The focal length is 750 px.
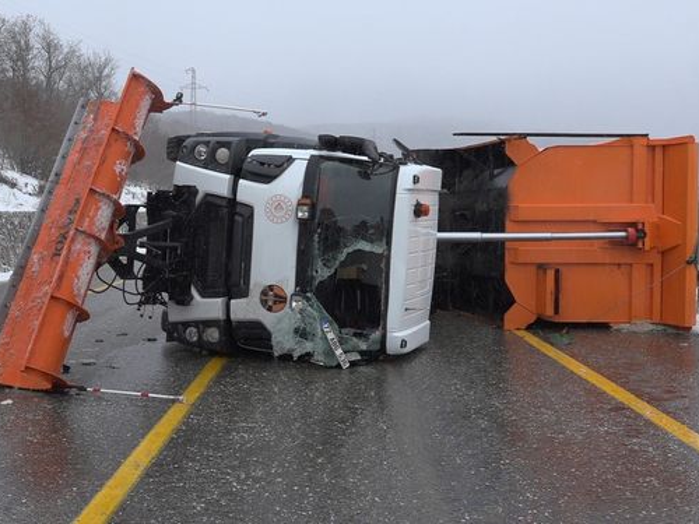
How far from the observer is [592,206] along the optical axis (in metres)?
8.57

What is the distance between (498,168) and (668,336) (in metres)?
2.78

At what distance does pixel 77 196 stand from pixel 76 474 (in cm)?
254

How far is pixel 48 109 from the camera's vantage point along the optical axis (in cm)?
3805

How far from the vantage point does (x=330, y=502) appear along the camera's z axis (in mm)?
3653

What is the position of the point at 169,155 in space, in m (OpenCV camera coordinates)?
(-1.87, -1.11, 7.74)

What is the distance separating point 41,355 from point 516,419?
11.1ft

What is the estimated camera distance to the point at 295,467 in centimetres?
413

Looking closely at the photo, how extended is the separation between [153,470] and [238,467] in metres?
0.46

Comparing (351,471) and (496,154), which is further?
(496,154)

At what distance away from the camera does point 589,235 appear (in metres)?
8.39

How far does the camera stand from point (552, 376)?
6442mm

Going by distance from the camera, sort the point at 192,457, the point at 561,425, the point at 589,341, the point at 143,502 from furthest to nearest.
the point at 589,341 > the point at 561,425 > the point at 192,457 > the point at 143,502

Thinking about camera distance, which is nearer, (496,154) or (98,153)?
(98,153)

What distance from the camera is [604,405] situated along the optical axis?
18.0 ft

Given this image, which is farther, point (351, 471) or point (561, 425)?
point (561, 425)

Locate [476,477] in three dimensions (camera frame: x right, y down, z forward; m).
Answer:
(0.68, 1.15, 4.03)

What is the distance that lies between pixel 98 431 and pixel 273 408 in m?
1.21

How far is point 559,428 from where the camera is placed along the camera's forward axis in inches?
194

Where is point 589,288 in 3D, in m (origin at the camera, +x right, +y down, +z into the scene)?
(2.75, 0.31, 8.68)

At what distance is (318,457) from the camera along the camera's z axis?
4.30 m

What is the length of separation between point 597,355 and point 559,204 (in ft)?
6.72

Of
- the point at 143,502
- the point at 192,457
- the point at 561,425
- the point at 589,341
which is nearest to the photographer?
the point at 143,502
